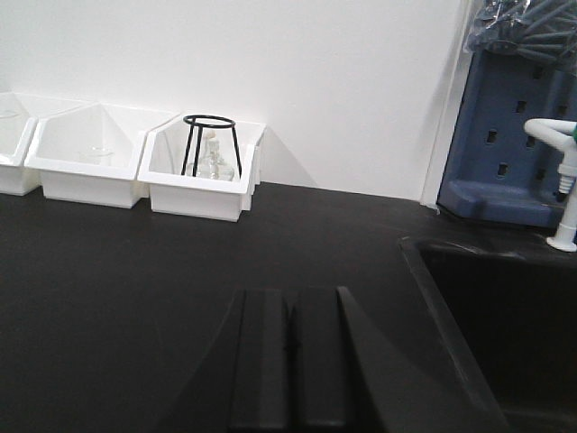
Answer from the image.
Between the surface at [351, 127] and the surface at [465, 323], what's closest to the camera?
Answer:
the surface at [465, 323]
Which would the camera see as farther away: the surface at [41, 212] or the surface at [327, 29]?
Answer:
the surface at [327, 29]
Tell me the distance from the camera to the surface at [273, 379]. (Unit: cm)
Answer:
about 7.8 cm
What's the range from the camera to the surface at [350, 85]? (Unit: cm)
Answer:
about 78.7 cm
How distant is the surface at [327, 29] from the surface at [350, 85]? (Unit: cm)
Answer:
about 10.1 cm
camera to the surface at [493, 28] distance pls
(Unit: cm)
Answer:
about 65.0 cm
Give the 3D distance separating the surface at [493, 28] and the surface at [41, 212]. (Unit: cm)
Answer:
about 68.7 cm
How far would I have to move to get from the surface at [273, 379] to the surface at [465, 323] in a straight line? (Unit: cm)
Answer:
about 67.8 cm
